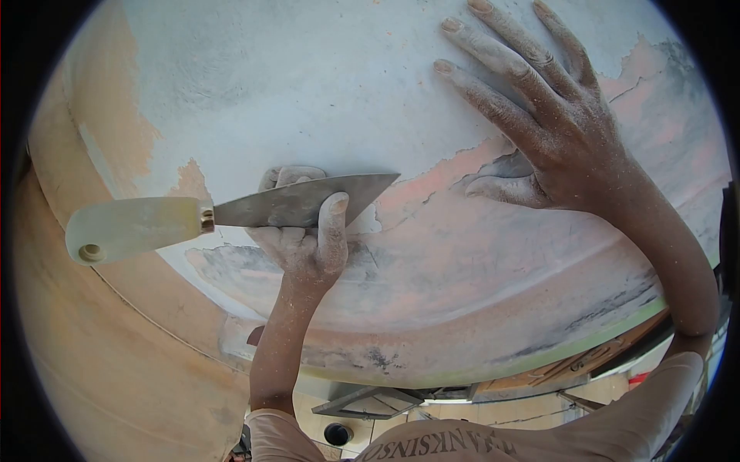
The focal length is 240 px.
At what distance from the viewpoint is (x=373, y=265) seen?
0.253 metres

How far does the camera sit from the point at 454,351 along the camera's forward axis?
0.292 m

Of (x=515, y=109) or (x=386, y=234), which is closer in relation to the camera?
(x=515, y=109)

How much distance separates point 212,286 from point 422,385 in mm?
467

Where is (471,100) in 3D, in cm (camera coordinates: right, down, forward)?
(5.0, -7.4, 10.1)

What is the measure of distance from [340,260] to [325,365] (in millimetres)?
319

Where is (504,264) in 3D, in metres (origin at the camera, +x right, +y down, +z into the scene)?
(0.134, 0.025, 0.222)

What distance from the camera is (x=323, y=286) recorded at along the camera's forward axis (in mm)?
200

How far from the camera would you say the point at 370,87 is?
0.120 metres

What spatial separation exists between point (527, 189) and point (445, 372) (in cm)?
26.7

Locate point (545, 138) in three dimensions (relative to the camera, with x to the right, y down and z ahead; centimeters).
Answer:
(9.0, -5.4, 9.4)

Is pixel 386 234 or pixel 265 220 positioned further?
pixel 386 234

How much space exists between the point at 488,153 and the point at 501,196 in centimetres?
3.1

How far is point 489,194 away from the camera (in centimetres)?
14.4

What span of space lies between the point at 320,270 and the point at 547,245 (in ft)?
0.706

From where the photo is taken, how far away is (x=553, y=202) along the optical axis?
0.124 m

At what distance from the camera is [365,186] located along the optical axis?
0.511 ft

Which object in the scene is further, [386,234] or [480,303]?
[480,303]

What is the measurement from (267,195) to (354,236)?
0.386 feet

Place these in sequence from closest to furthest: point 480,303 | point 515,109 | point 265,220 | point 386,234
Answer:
point 515,109 → point 265,220 → point 386,234 → point 480,303

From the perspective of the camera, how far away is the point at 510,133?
0.103 meters

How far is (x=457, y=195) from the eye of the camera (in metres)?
0.170

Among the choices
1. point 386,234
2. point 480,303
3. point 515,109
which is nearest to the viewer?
point 515,109
